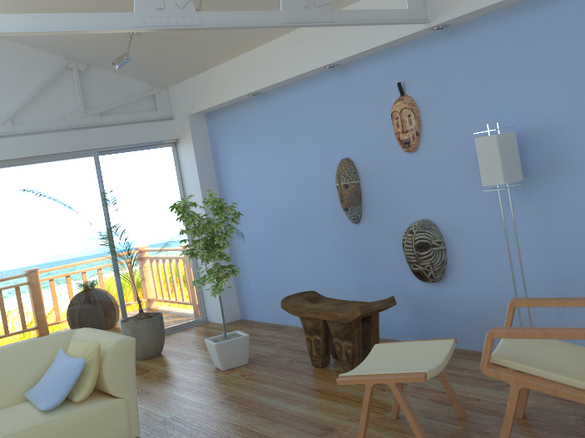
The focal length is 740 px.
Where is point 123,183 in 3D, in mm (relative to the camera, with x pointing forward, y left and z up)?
(7696, 1736, 372)

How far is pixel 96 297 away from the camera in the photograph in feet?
24.4

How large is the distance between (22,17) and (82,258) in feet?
14.4

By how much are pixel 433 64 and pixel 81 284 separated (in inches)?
167

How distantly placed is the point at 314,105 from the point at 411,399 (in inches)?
108

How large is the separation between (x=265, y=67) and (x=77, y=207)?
2.47 meters

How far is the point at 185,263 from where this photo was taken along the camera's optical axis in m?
8.04

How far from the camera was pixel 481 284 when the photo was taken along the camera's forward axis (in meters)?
4.94

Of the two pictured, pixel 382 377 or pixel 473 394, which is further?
pixel 473 394

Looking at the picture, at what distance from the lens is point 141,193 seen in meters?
7.79

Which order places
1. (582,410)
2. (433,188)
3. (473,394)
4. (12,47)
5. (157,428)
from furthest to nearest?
1. (12,47)
2. (433,188)
3. (157,428)
4. (473,394)
5. (582,410)

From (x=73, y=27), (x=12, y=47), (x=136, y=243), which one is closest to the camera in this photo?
(x=73, y=27)

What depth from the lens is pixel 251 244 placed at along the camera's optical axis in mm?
7430

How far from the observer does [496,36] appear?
4.45 metres

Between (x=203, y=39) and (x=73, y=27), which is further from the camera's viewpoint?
(x=203, y=39)

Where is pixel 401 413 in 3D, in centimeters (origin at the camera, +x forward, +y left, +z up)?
(415, -61, -109)

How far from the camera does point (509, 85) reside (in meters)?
4.44

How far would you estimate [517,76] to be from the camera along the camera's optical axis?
4.38 meters

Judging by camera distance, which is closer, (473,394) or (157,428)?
(473,394)

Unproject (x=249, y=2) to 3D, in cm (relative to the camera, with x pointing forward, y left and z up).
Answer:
(544, 32, 161)

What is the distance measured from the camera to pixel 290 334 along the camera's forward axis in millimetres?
6705

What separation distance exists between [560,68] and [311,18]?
145 centimetres

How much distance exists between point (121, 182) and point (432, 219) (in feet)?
12.2
